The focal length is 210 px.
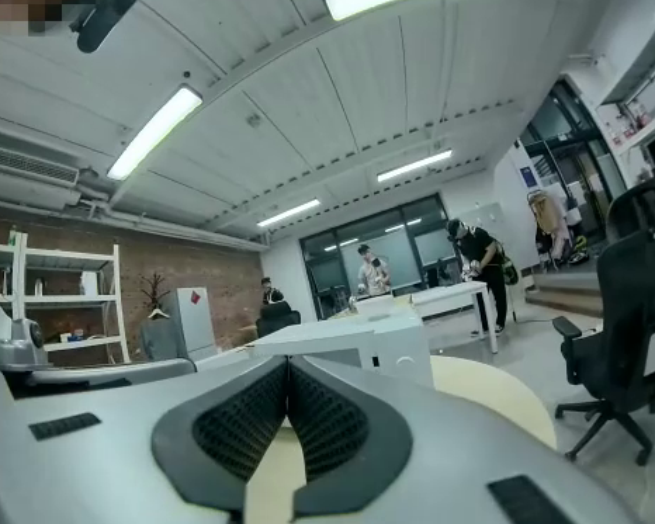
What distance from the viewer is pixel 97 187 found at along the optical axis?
1.64 metres

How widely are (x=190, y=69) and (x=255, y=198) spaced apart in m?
2.40

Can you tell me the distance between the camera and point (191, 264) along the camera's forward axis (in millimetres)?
3329

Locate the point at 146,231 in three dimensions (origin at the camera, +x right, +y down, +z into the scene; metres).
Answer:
(-2.634, -0.453, 2.432)

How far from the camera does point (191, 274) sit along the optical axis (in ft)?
10.76

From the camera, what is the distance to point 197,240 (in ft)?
11.20

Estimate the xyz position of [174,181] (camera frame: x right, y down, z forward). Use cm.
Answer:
(-203.1, -109.9, 231.1)

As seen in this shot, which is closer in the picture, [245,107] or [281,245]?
[245,107]

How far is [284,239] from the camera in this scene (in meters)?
5.11

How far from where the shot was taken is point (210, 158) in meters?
2.15

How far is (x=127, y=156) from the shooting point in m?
1.19

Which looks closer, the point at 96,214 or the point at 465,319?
the point at 96,214

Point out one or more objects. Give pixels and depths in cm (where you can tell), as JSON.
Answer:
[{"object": "microwave", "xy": [364, 343], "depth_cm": 44.2}, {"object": "worktop", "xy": [499, 396]}, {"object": "chair", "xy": [626, 311]}]

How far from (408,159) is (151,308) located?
189.41 inches

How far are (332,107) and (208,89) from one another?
4.171 ft

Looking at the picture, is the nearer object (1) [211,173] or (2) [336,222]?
(1) [211,173]

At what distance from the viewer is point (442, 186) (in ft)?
14.34

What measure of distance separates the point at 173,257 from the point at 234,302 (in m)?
1.58
